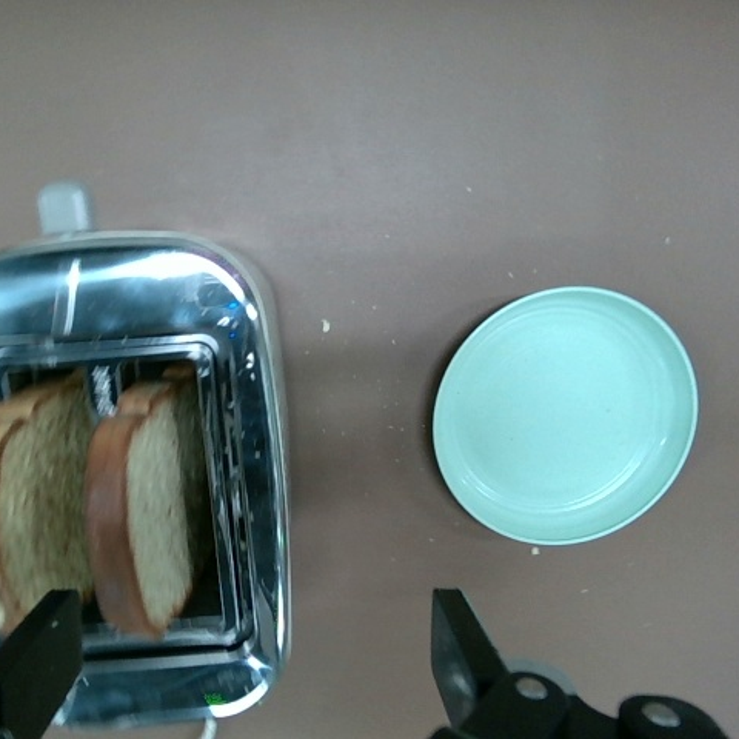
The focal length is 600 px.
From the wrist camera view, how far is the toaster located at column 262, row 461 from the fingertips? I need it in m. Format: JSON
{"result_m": 0.119}
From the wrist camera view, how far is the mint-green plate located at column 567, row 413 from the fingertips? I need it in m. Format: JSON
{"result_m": 0.371}
